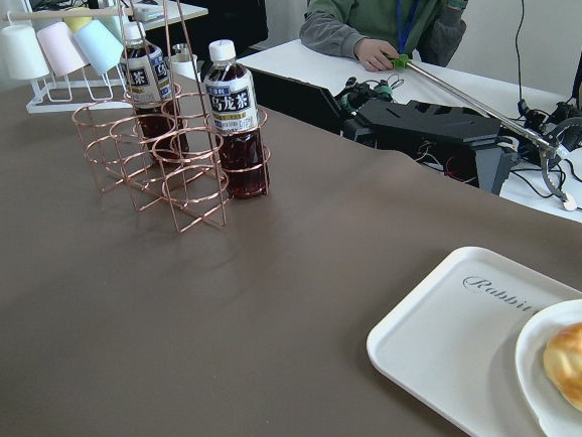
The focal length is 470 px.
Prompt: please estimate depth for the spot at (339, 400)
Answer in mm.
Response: 422 mm

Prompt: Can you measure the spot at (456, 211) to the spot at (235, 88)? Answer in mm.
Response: 337 mm

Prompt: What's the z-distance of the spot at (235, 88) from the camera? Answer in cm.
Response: 57.2 cm

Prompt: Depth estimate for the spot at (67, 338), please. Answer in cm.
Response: 49.3 cm

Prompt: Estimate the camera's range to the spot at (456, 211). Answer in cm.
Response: 63.3 cm

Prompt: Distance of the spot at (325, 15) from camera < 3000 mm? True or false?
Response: true

